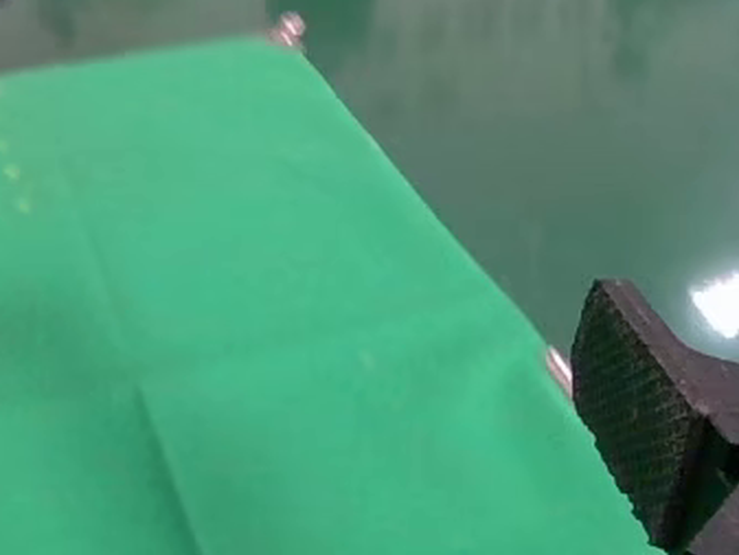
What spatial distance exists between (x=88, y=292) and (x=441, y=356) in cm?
32.6

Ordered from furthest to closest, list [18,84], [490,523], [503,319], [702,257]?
[702,257], [18,84], [503,319], [490,523]

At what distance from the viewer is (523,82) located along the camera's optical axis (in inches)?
102.51

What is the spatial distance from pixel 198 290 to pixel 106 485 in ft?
0.730

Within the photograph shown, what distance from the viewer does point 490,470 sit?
0.727 meters

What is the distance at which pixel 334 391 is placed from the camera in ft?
2.558

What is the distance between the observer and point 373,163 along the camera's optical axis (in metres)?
1.014

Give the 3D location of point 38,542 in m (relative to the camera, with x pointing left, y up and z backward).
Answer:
(0.238, -0.191, -0.662)

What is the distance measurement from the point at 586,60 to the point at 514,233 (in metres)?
0.772

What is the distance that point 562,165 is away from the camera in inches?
92.30

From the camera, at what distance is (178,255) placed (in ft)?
2.966

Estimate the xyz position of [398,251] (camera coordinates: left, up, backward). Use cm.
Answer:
(-2.3, 2.5, -91.1)

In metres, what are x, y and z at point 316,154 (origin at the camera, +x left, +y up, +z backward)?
(0.059, 0.132, -1.026)

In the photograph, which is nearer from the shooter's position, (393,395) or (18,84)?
(393,395)

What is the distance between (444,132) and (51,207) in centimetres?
158.9

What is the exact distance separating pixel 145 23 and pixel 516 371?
7.782ft

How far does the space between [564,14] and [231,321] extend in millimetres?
2298

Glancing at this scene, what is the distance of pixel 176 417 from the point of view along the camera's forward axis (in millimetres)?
756

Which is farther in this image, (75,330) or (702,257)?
(702,257)

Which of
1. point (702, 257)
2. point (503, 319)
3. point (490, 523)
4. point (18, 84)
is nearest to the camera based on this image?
point (490, 523)

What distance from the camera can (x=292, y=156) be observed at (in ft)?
3.350

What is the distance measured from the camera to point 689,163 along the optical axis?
7.700 ft
